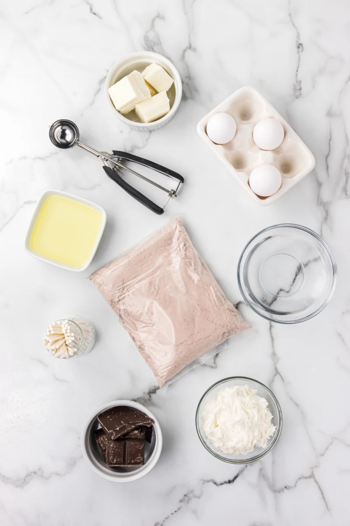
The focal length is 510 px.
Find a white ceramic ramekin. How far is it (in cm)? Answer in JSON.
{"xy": [97, 456], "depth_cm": 70.6}
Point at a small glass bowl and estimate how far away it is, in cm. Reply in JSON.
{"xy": [286, 273], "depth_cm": 73.4}
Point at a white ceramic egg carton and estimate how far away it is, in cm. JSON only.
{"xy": [249, 151], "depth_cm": 70.3}
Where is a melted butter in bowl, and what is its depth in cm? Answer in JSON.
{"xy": [65, 231], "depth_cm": 71.9}
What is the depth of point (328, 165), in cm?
73.0
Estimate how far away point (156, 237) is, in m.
0.729
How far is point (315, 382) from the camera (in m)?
0.729
